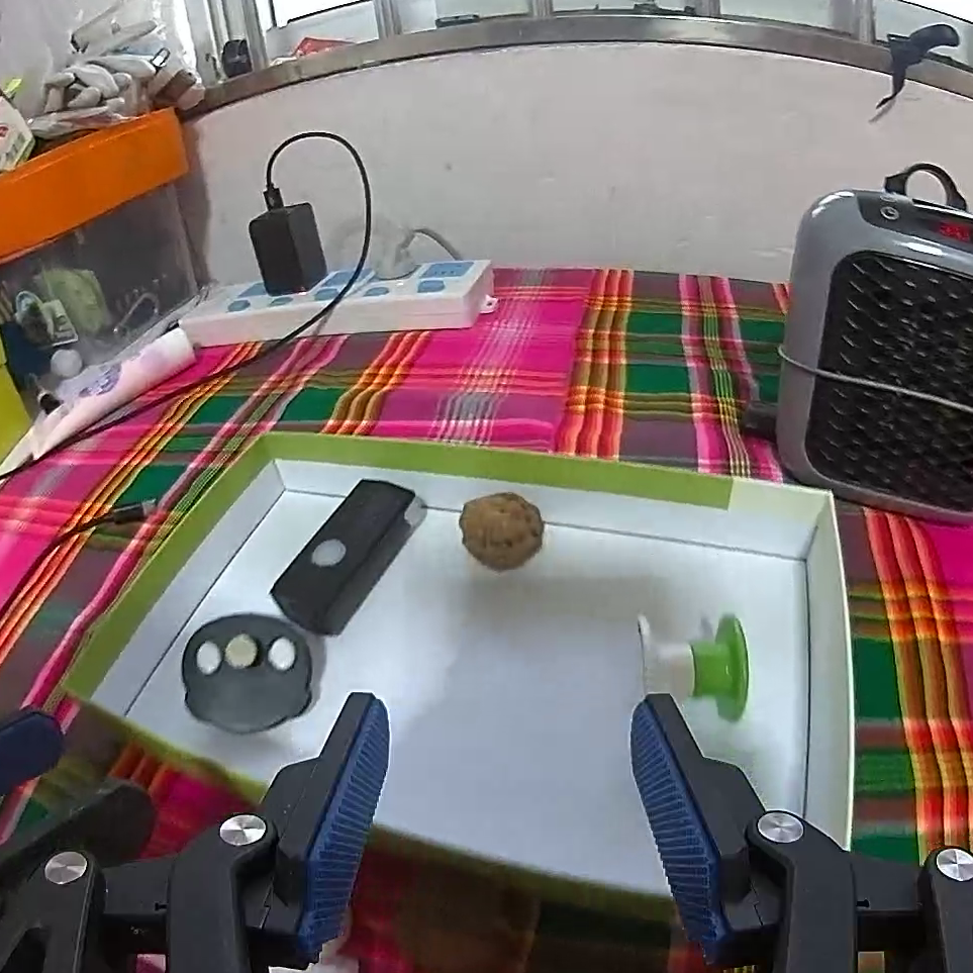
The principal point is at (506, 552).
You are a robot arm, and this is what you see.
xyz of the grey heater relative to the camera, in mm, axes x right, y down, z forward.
(153, -71, 184)

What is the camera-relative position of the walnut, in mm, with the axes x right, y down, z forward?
(0, -7, 217)

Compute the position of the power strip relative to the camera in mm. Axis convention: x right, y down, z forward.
(-103, -170, 400)

